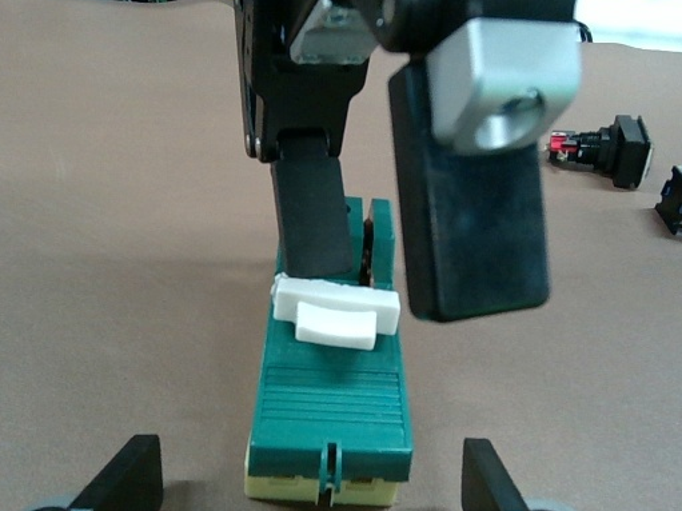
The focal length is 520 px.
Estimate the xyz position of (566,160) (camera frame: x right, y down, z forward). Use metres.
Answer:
(0.156, -0.066, 0.358)

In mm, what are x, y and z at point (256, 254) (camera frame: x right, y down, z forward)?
(-39, 0, 244)

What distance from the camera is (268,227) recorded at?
264 millimetres

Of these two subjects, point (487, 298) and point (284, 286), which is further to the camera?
point (284, 286)

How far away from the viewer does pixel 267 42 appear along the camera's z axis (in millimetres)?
142

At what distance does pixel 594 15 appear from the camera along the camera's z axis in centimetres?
90.1

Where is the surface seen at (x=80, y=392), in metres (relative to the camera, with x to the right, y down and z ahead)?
(-0.087, 0.046, 0.172)

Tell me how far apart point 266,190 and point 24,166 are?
0.449 ft

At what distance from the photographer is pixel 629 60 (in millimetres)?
626

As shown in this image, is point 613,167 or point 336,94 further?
point 613,167

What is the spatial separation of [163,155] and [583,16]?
840mm

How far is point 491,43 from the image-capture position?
80mm

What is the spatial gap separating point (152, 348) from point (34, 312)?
0.05m

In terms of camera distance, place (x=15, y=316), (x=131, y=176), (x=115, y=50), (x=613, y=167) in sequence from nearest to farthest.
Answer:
(x=15, y=316)
(x=131, y=176)
(x=613, y=167)
(x=115, y=50)

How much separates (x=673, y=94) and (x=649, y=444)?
48.7 centimetres

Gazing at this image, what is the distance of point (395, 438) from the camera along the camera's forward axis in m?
0.14

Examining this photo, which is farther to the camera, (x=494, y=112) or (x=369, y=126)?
(x=369, y=126)

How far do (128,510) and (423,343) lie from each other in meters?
0.12

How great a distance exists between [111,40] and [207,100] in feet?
0.59

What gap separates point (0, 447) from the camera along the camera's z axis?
6.04 inches

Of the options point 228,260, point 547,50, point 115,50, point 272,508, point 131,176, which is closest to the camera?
point 547,50

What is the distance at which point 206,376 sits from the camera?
18.2 cm

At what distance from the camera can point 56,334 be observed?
0.19 m
